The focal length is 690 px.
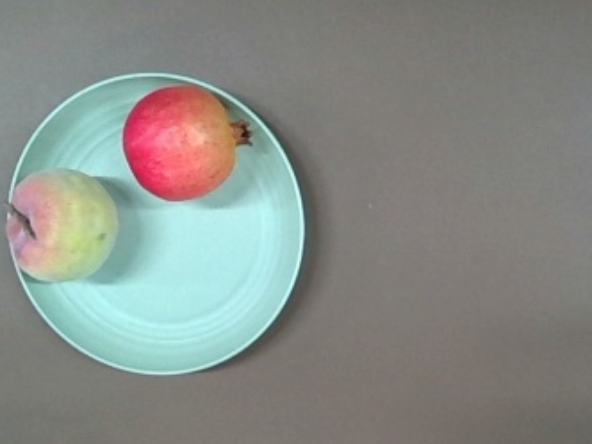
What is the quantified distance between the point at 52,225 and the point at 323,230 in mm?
196

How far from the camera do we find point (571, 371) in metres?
0.522

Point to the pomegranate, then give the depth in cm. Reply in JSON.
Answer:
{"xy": [179, 143], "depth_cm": 47.4}

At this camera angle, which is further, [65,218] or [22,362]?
[22,362]

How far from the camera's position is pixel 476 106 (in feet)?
1.721

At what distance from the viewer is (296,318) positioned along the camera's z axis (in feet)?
1.785

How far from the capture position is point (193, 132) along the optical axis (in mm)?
474

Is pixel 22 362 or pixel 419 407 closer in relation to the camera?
pixel 419 407

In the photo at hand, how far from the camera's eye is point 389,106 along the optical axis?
53.1 centimetres

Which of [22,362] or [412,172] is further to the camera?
[22,362]

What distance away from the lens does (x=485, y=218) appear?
526mm

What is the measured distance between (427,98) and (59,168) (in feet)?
0.903

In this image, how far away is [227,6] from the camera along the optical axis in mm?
542

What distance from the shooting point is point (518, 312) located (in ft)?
1.724

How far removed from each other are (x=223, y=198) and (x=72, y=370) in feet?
0.624

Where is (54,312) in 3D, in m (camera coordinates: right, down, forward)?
(-0.191, 0.073, 0.552)

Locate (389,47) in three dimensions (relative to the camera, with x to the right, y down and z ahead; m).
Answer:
(0.071, -0.130, 0.530)
